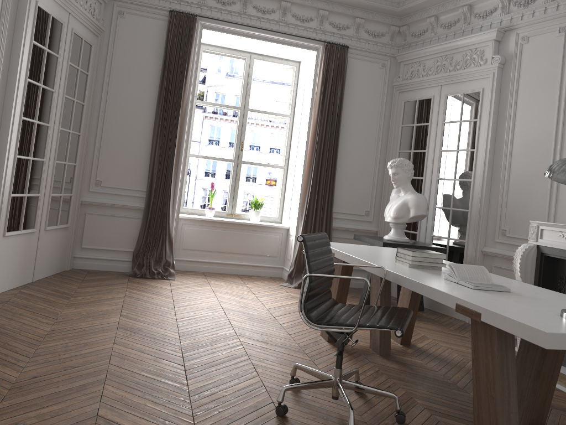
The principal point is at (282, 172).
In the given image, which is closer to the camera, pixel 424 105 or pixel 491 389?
pixel 491 389

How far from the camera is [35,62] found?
4289mm

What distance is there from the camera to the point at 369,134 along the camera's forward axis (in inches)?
258

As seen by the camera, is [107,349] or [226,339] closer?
[107,349]

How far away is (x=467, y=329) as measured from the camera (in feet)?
15.9

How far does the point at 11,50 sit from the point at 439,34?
4.65 metres

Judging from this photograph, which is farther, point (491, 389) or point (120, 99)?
point (120, 99)

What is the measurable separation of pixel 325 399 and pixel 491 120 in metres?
3.62

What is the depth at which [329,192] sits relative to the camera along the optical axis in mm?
6287

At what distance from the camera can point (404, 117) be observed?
20.8 feet

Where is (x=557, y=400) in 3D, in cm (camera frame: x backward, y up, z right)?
(-318, -148, 179)

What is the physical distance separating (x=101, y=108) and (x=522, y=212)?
4.68m

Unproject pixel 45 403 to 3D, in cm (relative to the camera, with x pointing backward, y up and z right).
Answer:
(-233, -110, -114)

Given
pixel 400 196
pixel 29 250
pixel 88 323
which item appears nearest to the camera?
pixel 88 323

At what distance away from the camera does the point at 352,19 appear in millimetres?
6450

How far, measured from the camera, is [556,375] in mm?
2231

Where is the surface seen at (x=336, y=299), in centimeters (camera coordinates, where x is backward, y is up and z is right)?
(-381, -98, 42)

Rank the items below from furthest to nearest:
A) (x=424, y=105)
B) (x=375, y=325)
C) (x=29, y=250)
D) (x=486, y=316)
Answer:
(x=424, y=105), (x=29, y=250), (x=375, y=325), (x=486, y=316)

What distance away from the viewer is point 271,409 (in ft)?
8.35

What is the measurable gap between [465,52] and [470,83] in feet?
1.27

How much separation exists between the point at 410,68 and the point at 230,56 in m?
2.47

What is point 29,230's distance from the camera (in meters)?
4.51

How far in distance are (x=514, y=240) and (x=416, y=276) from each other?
8.70 ft
